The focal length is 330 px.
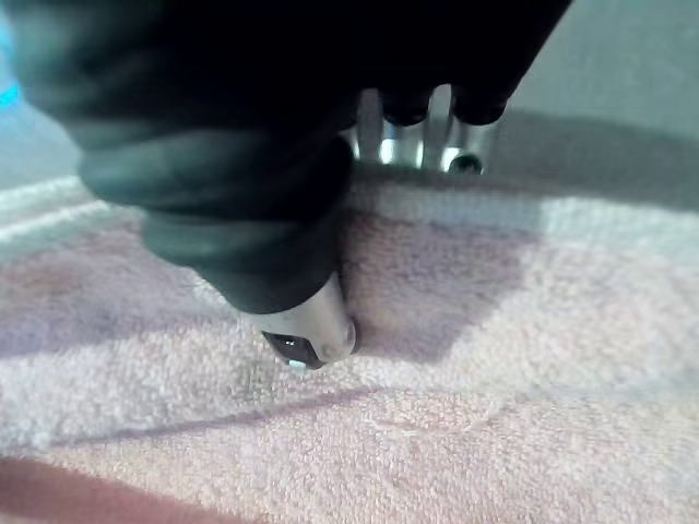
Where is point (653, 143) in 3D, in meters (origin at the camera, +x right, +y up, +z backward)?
(0.150, 0.063, -0.156)

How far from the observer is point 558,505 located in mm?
125

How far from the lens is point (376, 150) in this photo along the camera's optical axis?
117mm

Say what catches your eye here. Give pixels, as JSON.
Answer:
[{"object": "pink cloth", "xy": [459, 359]}]

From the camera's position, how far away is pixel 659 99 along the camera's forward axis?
121 mm

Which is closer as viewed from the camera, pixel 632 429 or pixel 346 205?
pixel 346 205

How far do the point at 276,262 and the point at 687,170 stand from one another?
154mm

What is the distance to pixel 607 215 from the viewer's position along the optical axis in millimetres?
98

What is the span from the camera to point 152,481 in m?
0.136

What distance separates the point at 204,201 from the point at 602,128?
202 mm

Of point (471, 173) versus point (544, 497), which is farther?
point (544, 497)

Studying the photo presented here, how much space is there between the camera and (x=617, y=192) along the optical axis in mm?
94

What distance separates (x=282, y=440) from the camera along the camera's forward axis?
137 mm

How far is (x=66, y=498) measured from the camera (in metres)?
0.131

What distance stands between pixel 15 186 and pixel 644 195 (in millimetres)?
231

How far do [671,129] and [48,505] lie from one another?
0.953ft

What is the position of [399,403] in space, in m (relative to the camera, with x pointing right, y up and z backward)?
(0.023, -0.053, -0.134)

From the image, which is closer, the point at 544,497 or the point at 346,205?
the point at 346,205
